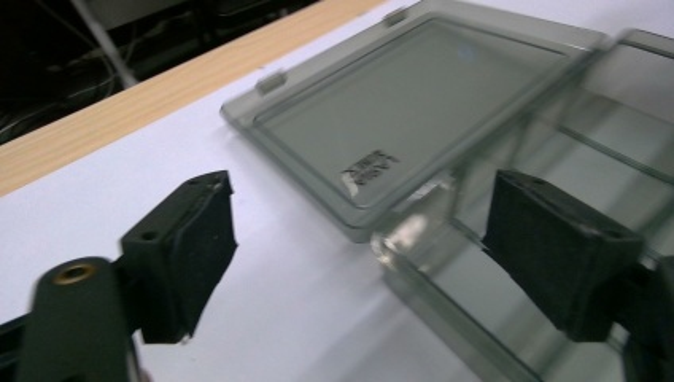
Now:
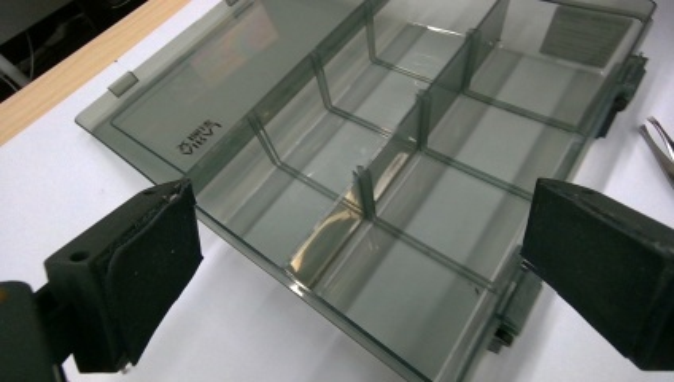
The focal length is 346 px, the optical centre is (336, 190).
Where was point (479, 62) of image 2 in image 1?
out of view
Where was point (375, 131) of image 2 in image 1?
hidden
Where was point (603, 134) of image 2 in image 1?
out of view
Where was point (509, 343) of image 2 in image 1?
out of view
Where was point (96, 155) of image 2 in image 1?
[238, 158]
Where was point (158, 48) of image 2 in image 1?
[308, 63]
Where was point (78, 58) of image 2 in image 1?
[216, 56]
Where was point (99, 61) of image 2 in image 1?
[236, 63]
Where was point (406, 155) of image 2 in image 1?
hidden
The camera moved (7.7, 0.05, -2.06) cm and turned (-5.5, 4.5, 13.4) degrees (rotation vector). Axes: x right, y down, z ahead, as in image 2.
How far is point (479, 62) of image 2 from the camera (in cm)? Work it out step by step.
In image 1: out of view, so can't triangulate
Estimated depth ≈ 20.1 cm
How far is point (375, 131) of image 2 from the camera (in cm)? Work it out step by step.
In image 1: hidden, so can't triangulate
Estimated depth ≈ 19.7 cm
